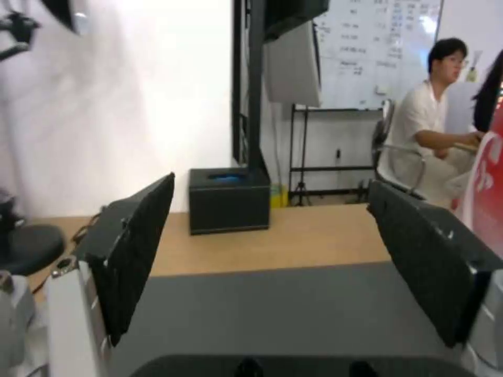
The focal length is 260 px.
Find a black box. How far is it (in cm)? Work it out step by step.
Location: (229, 199)
Endpoints: (189, 202), (269, 200)
Apparent span = √((269 − 189)² + (202 − 200)²) = 80 px
True span ≈ 19.2 cm
Depth = focal length × true span ÷ apparent span = 260 × 19.2 ÷ 80 = 62.4 cm
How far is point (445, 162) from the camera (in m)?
1.879
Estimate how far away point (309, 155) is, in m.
3.149
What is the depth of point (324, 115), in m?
3.054
